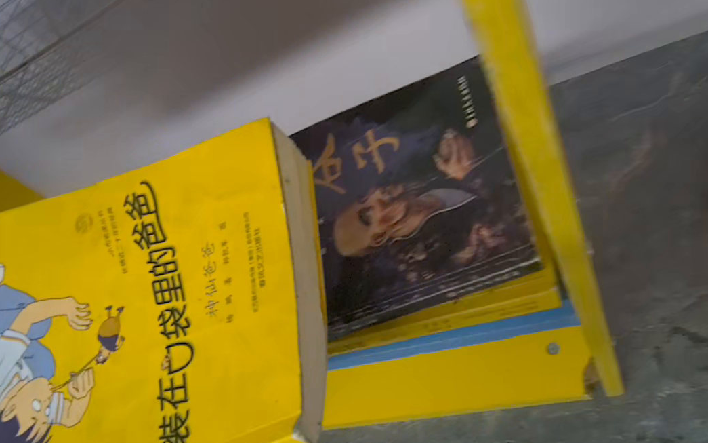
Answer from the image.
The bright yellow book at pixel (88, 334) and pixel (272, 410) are 10 cm apart.
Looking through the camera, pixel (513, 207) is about 23 cm away.
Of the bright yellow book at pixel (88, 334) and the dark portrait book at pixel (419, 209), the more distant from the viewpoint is the dark portrait book.
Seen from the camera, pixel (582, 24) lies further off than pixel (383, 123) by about 18 cm.
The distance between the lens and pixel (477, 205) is 24 cm.
